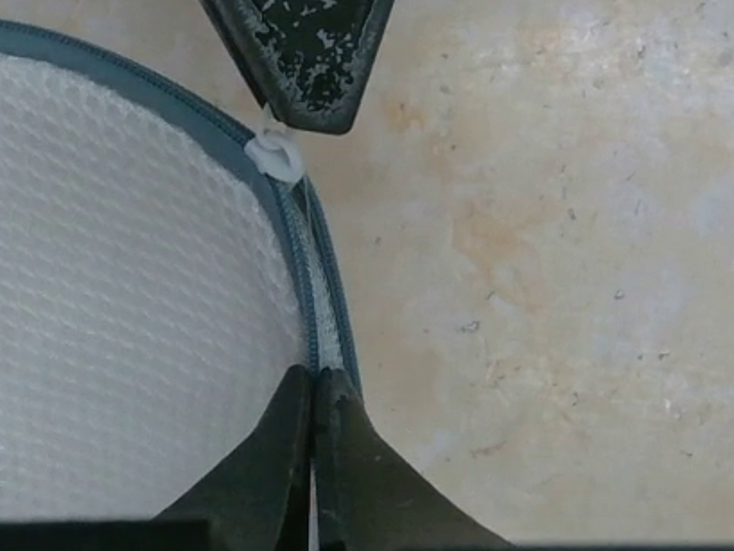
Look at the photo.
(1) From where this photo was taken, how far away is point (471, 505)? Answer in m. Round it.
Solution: It's roughly 0.09 m from the lens.
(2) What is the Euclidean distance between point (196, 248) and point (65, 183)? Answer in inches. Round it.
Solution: ~1 in
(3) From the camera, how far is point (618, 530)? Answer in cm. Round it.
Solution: About 24 cm from the camera.
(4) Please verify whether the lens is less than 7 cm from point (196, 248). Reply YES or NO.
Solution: NO
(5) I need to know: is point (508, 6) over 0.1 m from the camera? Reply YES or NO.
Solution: YES
